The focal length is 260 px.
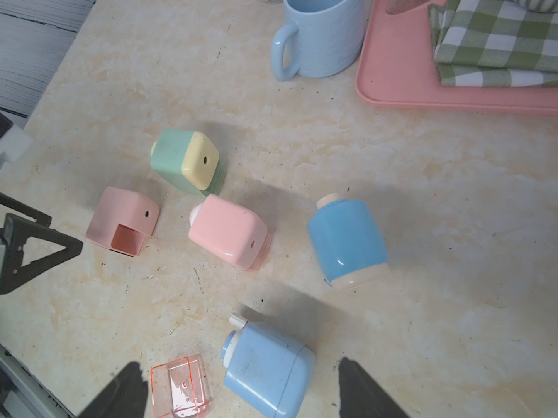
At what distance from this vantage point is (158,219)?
35.8cm

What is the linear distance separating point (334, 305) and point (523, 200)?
0.668 ft

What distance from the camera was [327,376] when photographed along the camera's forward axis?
0.876 feet

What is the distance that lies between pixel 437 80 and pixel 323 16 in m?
0.151

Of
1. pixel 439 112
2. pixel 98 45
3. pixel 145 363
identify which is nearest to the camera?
pixel 145 363

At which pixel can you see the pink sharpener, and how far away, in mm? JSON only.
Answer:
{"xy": [122, 221], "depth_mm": 304}

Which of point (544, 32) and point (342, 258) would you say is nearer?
point (342, 258)

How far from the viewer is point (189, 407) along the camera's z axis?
0.277m

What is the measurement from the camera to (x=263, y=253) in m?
0.299

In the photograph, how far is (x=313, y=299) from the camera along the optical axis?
291mm

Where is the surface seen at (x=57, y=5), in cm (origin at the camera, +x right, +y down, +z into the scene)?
(-50.6, -43.6, 54.4)

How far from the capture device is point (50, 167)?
43.7 cm

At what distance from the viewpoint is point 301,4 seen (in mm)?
342

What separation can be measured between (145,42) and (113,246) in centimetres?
39.4

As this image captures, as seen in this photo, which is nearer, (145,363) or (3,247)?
(3,247)

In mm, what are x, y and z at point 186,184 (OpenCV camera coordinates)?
(-118, -29, 316)

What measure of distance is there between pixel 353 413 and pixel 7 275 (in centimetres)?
28.5

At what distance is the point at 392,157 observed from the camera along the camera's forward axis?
32.5 cm
